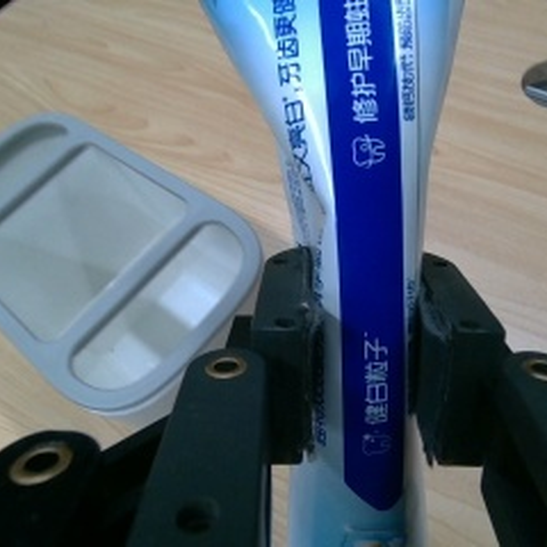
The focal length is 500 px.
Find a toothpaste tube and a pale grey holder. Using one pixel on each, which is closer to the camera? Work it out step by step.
Toothpaste tube: at (343, 62), depth ≈ 7.4 cm
Pale grey holder: at (103, 260), depth ≈ 17.5 cm
Comparison: 7.4 < 17.5
Answer: toothpaste tube
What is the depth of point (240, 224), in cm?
16.5
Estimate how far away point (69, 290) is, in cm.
17.0
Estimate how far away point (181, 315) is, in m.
0.158
